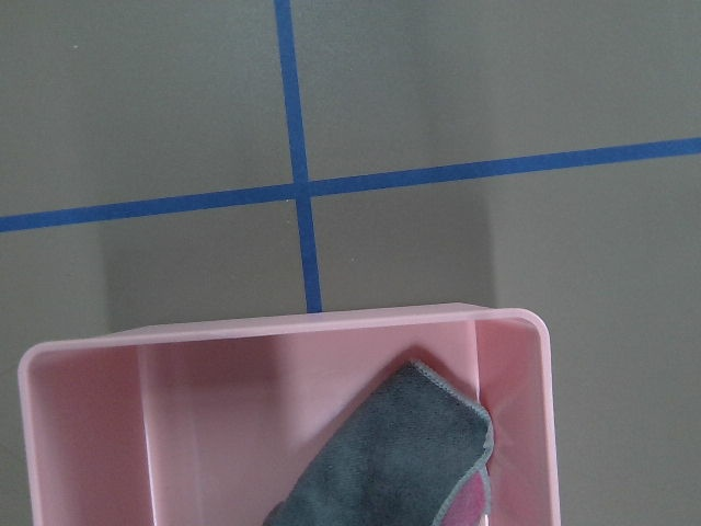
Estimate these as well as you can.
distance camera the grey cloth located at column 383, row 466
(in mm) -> Close to 325 millimetres.
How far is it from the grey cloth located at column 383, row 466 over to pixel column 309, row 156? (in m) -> Around 0.207 metres.
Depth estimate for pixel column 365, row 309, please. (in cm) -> Approximately 33.6 centimetres.
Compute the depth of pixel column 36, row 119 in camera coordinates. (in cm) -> Roughly 33.7 centimetres from the viewpoint.
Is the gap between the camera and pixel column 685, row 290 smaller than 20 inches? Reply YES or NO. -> YES
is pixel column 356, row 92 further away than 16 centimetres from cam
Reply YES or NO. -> YES
